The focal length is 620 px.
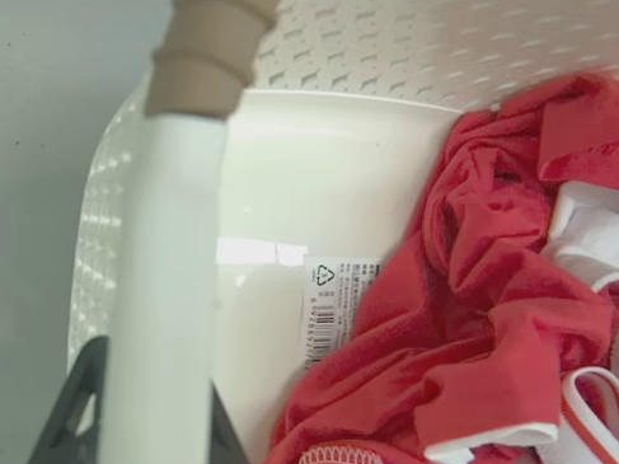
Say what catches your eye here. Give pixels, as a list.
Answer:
- white loop handle (158, 230)

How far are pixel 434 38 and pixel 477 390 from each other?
97 millimetres

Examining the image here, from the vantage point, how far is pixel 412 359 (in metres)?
0.20

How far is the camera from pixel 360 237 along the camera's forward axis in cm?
23.0

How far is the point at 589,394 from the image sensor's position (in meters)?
0.20

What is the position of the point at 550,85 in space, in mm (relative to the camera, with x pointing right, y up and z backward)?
(71, 43, -226)

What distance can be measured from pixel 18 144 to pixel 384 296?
10.90 inches

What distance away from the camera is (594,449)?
19.1 centimetres

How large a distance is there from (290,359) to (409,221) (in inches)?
2.47

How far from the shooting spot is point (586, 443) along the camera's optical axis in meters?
0.19

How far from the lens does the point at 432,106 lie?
23.0 centimetres

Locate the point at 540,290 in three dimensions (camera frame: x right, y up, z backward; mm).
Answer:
(68, -19, -211)

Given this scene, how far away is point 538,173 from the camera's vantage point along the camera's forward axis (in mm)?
227

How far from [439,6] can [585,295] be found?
94 millimetres

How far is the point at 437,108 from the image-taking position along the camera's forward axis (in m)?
0.23
